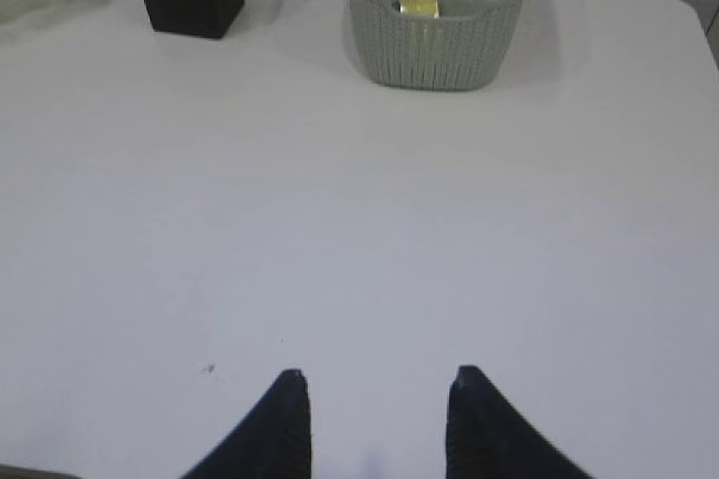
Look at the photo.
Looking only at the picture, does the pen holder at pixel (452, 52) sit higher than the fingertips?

Yes.

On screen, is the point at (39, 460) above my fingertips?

No.

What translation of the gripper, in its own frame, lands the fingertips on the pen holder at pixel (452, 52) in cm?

To land the fingertips on the pen holder at pixel (452, 52), translate the gripper 7.3 centimeters to the right, 3.0 centimeters up and 41.8 centimeters forward.

